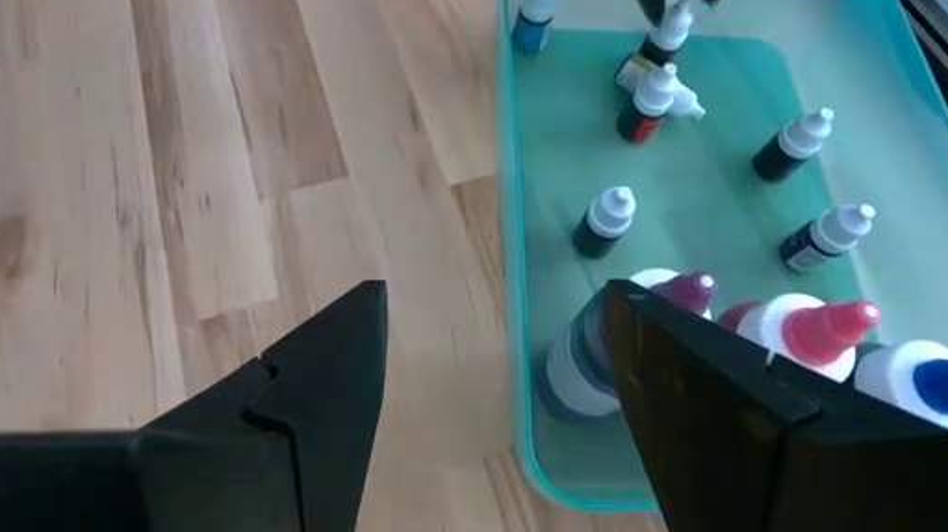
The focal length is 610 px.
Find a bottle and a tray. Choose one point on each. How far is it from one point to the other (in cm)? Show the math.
Bottle: pixel (830, 234), depth ≈ 25.7 cm
Tray: pixel (800, 47), depth ≈ 34.7 cm
Offset in the image plane ≈ 11.1 cm
Depth offset = 34.7 - 25.7 = 9.0 cm
Total distance = √(offset in the image plane² + depth offset²) = √(11.1² + 9.0²) = 14.3 cm
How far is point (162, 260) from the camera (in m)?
0.265
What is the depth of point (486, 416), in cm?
24.6
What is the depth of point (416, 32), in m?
0.334
